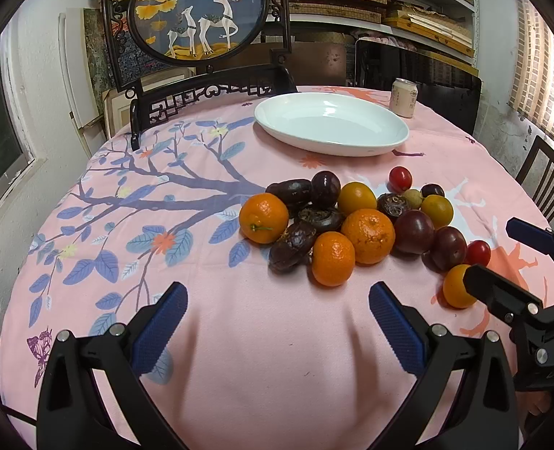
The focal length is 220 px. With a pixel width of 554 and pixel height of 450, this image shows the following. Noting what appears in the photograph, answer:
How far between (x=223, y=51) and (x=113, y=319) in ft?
1.67

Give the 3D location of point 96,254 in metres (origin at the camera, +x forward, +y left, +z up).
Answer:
(0.181, 0.195, -0.034)

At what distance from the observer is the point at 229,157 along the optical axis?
0.29 metres

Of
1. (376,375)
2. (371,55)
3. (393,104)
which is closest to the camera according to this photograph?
(376,375)

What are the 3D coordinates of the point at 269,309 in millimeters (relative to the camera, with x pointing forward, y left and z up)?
(149, 5, -60)

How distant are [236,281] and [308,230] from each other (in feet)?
0.22

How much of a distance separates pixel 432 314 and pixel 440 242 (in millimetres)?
60

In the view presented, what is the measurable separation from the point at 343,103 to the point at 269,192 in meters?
0.33

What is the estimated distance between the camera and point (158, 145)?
1.127 ft

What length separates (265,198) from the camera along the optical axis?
176 mm

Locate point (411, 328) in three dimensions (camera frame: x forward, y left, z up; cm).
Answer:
(6.8, -5.2, -4.0)

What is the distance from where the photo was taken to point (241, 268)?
0.566 ft

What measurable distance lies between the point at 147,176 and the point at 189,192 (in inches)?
3.84

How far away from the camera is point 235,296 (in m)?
0.16

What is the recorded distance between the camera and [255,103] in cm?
46.0

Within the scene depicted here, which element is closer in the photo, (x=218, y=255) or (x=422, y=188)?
(x=218, y=255)

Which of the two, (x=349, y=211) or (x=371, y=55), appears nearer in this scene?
(x=349, y=211)

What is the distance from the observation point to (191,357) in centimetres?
12.3

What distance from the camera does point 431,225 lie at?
154 mm

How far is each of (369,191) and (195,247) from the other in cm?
16.6

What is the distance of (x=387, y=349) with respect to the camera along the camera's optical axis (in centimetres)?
12.1

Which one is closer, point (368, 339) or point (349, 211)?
point (368, 339)

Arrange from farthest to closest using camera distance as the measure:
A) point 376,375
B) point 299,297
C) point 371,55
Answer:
point 371,55 > point 299,297 > point 376,375
